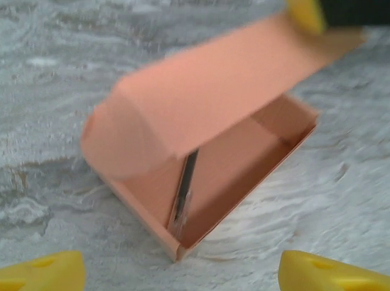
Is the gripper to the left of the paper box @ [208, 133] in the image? yes
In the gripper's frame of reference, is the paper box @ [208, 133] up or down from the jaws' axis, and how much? up by 0.035 m
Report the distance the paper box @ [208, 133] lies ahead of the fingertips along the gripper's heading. around 0.034 m
